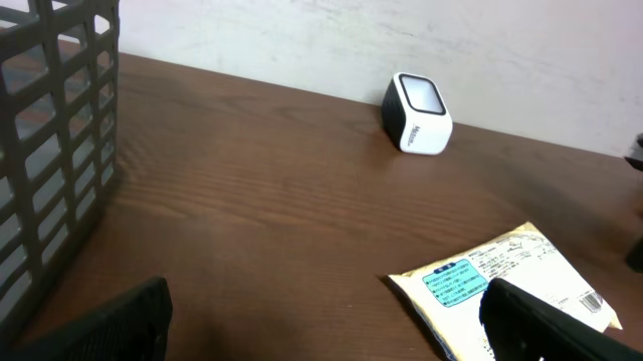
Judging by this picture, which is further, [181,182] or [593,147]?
[593,147]

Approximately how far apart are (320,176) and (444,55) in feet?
1.18

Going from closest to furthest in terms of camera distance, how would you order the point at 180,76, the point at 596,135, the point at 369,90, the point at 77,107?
the point at 77,107
the point at 180,76
the point at 369,90
the point at 596,135

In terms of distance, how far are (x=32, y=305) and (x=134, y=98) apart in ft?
0.99

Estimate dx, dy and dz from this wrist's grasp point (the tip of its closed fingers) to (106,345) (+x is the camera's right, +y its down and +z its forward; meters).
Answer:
(-0.046, 0.002, -0.025)

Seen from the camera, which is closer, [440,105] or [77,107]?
[77,107]

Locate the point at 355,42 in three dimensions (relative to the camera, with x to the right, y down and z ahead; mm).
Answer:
(53, -237, 553)

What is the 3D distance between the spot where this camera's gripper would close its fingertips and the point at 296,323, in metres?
0.17

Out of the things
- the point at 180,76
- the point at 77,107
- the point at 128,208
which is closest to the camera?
the point at 77,107

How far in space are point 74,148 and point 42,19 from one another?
7.5cm

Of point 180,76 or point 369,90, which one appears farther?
point 369,90

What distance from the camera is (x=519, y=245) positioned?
0.34m

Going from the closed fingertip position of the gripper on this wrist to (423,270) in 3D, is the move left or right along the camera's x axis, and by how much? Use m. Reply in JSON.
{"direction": "right", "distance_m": 0.093}

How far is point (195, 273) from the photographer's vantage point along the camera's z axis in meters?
0.26

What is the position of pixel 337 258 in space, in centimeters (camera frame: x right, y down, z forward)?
(1.2, 7.4, 31.4)

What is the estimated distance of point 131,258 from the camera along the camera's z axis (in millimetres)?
256

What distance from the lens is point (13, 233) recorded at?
0.519ft

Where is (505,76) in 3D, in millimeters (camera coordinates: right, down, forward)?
(348, -201, 620)

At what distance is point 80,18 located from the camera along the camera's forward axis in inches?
6.70

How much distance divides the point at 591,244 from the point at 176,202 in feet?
1.78

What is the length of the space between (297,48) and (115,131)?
1.205 ft

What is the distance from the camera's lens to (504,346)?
0.275 feet

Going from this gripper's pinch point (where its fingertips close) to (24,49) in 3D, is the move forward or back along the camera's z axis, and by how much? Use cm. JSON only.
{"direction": "forward", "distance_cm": 4.0}

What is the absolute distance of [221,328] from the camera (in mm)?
233

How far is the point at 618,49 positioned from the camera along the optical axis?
611 mm

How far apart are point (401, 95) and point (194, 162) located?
0.32 meters

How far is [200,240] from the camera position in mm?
287
